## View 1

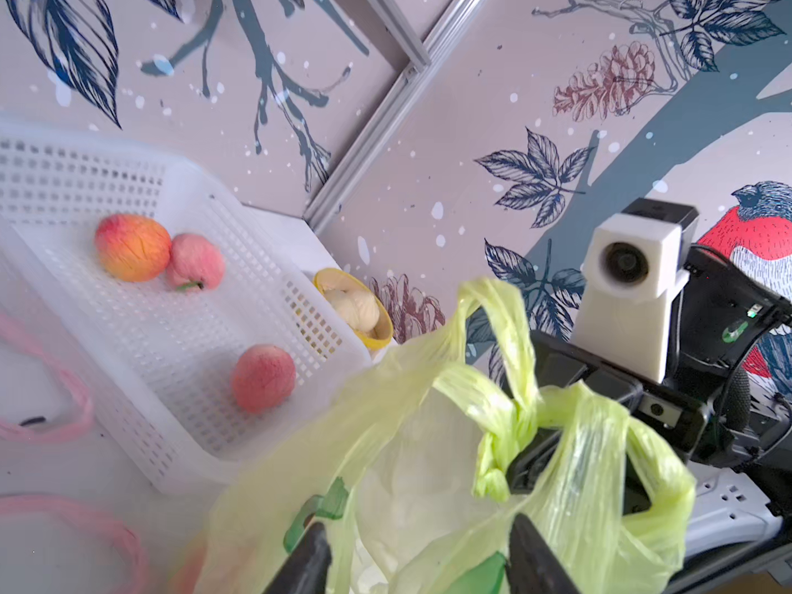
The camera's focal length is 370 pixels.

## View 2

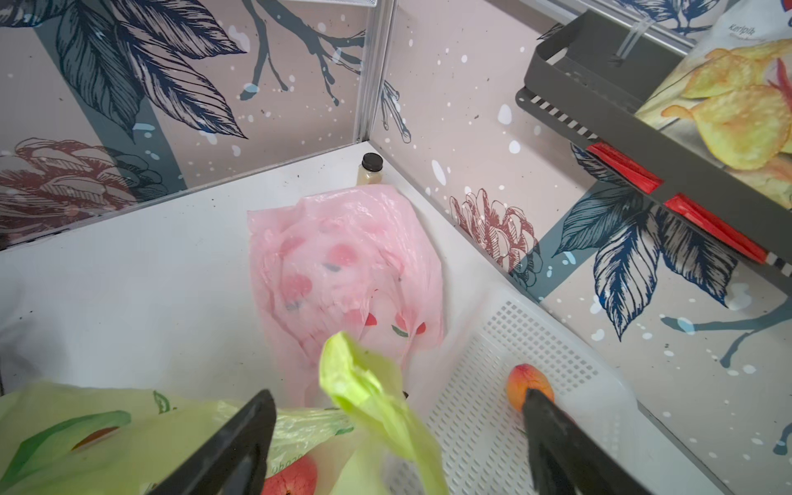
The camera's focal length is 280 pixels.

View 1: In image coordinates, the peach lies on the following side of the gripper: left.
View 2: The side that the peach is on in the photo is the right.
